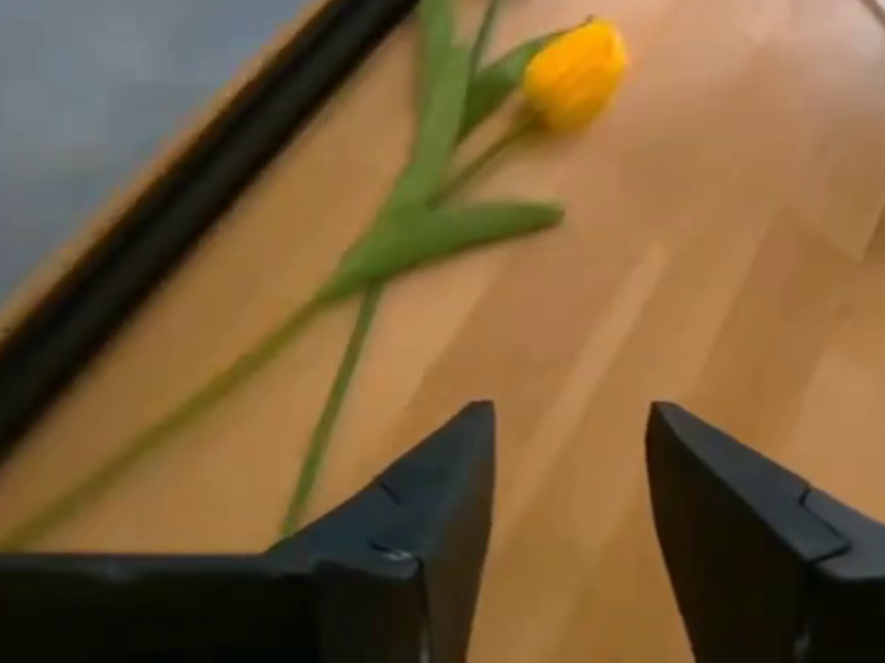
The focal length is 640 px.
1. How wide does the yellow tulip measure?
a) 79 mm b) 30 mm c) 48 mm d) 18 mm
c
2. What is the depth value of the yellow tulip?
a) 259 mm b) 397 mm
a
